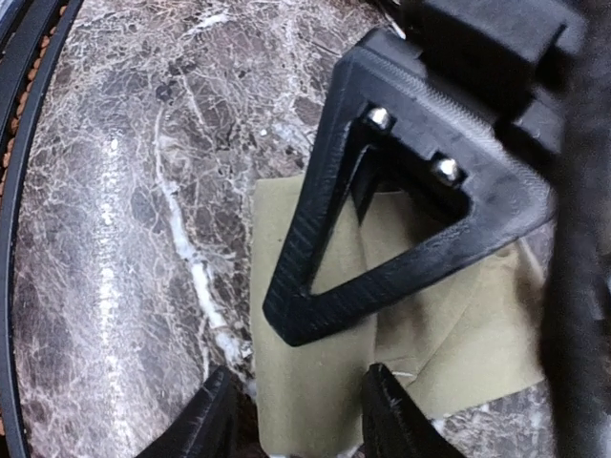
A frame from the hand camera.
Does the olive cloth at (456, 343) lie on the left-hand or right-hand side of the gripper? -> Right, that's it.
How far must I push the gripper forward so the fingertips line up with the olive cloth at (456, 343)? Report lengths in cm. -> 2.3 centimeters along the approach axis.
